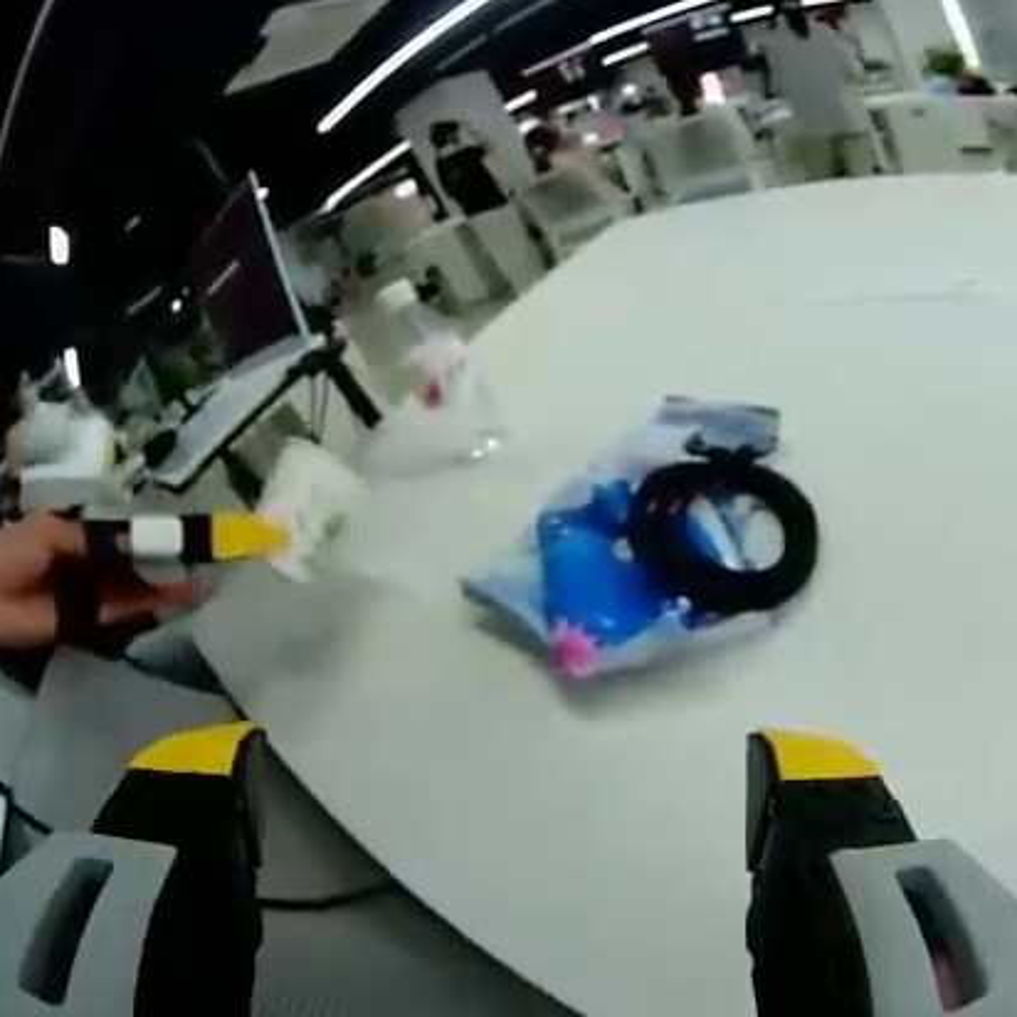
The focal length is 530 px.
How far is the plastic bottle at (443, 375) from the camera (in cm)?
48.9
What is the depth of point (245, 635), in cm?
46.1
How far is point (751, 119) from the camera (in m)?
2.326
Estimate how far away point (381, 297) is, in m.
0.430
